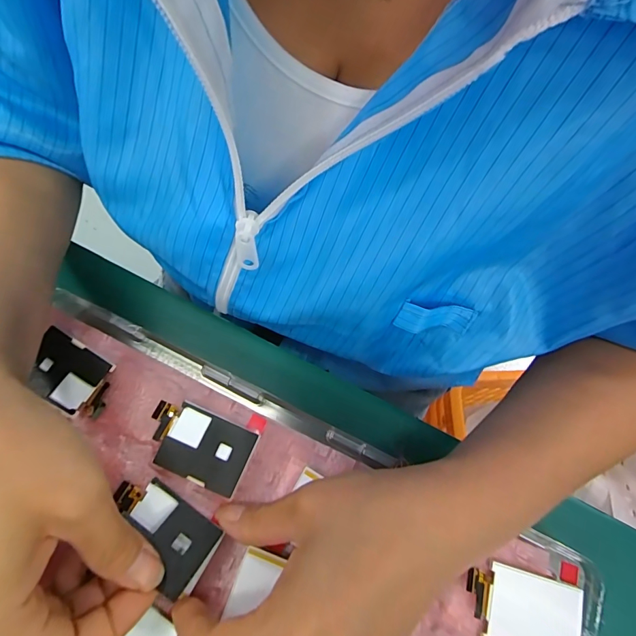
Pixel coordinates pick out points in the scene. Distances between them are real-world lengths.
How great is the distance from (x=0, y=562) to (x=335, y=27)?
0.781 feet

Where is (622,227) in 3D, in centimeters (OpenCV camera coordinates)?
(11.9, -3.5, 15.4)

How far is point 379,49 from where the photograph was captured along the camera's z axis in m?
0.165

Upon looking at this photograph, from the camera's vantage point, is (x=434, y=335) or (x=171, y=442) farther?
(x=434, y=335)

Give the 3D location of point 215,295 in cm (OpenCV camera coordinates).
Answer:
(-5.9, -1.3, 22.5)

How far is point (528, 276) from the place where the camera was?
0.639ft

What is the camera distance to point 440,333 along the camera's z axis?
0.754 feet

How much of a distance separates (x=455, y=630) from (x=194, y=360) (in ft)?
0.627

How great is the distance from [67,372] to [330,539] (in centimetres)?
17.3

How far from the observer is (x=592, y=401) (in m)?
0.197

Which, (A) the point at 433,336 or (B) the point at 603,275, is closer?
(B) the point at 603,275

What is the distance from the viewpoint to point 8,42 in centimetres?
18.8

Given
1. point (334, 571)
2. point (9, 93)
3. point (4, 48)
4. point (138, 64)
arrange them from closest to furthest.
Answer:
point (334, 571), point (138, 64), point (4, 48), point (9, 93)

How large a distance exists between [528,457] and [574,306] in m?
0.075

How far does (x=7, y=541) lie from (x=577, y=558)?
250 millimetres

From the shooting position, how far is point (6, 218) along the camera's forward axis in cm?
20.1

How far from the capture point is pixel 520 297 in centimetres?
20.1

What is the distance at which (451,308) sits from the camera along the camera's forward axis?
0.694ft

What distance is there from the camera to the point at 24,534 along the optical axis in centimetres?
13.8

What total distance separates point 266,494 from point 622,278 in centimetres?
19.3

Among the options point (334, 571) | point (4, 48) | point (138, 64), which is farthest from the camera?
point (4, 48)

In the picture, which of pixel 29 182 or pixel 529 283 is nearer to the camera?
pixel 529 283

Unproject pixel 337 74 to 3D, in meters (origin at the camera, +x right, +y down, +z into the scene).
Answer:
(0.009, -0.114, 0.183)
